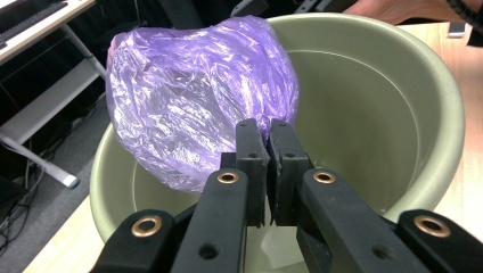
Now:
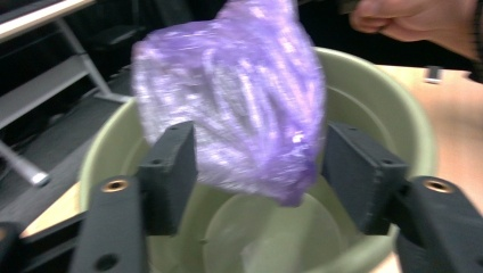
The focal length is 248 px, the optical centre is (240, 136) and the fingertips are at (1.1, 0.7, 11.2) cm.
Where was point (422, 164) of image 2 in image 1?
[448, 125]
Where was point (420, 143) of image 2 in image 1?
[446, 103]
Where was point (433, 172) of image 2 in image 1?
[461, 133]
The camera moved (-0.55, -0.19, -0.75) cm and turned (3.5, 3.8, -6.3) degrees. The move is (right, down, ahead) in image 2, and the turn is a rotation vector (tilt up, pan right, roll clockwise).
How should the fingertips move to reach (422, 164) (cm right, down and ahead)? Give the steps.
Same point in image 1: (448, 125)
Lens distortion: small
With the camera's turn undone = (448, 125) rotated by (-3.5, -3.8, 6.3) degrees = (421, 161)
Disparity in y = 161 - 164 = -3 px, too small to triangulate
Depth ~ 11.5 cm
Right of the camera = (x - centre x) * depth / focal length = (422 - 240) * 11.5 / 248 = 8.4 cm
Down from the camera = (y - centre y) * depth / focal length = (164 - 136) * 11.5 / 248 = 1.3 cm
Offset = (right, down, depth) - fingertips = (8.4, 1.3, 11.5) - (1.1, 0.7, 11.2) = (7.3, 0.6, 0.3) cm
Would closing now pinch that exact spot? no
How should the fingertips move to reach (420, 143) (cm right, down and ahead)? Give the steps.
Same point in image 1: (446, 103)
Lens distortion: small
With the camera's turn undone = (446, 103) rotated by (-3.5, -3.8, 6.3) degrees = (420, 140)
Disparity in y = 140 - 143 = -3 px, too small to triangulate
Depth ~ 12.6 cm
Right of the camera ~ 9.3 cm
Down from the camera ~ 0.4 cm
Offset = (right, down, depth) - fingertips = (9.3, 0.4, 12.6) - (1.1, 0.7, 11.2) = (8.2, -0.3, 1.4) cm
Would closing now pinch that exact spot? no
